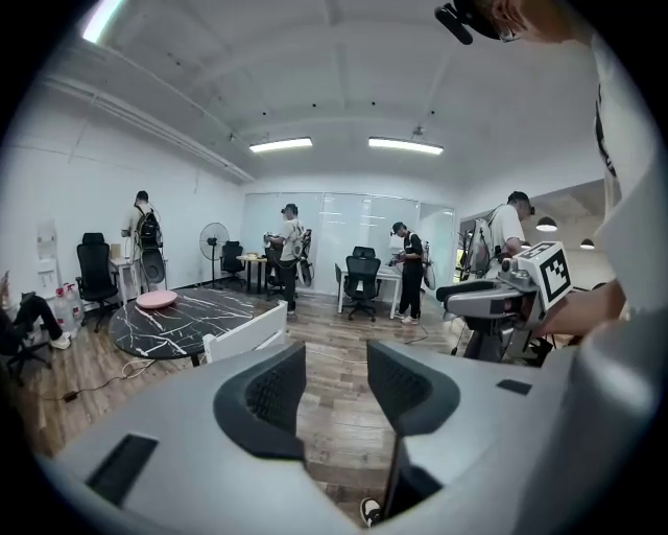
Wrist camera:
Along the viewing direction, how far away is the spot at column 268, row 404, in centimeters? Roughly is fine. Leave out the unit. 6
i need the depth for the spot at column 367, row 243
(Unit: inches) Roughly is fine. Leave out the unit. 132
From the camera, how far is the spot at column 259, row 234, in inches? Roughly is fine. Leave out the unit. 141
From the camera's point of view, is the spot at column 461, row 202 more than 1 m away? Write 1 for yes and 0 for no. 1
